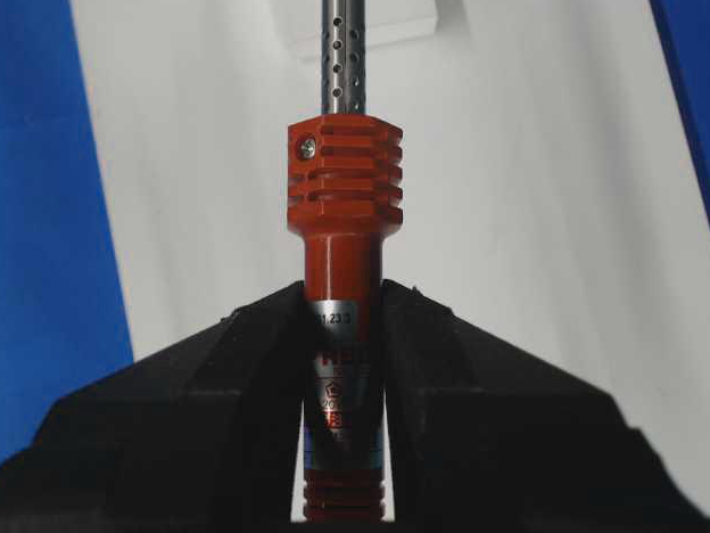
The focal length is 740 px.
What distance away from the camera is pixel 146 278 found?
28.4cm

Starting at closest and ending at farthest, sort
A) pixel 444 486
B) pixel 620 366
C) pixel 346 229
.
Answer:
pixel 444 486 → pixel 346 229 → pixel 620 366

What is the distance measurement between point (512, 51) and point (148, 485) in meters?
0.26

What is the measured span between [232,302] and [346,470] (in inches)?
5.84

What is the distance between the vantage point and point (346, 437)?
144 mm

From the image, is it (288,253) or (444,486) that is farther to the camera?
(288,253)

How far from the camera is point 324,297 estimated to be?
0.488ft

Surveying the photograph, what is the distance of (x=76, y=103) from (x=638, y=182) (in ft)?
0.73

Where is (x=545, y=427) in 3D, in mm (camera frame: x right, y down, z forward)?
(20, 17, 78)

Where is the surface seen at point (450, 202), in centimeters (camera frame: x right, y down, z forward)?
(3.6, -2.4, 28.3)

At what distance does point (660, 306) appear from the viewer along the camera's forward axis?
0.902 feet

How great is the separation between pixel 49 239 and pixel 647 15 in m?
0.25

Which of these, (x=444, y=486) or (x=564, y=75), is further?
(x=564, y=75)

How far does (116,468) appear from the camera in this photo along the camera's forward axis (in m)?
0.07

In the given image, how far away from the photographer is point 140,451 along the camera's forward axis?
0.07 m

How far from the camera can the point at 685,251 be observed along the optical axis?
10.90 inches

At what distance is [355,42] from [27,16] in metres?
0.21

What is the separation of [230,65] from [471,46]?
9.5cm

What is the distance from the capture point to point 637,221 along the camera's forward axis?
0.28 metres

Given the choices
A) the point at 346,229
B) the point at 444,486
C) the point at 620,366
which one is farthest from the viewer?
the point at 620,366

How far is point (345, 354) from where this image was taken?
146 mm

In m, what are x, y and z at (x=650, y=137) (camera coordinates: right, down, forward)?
(0.112, -0.049, 0.283)
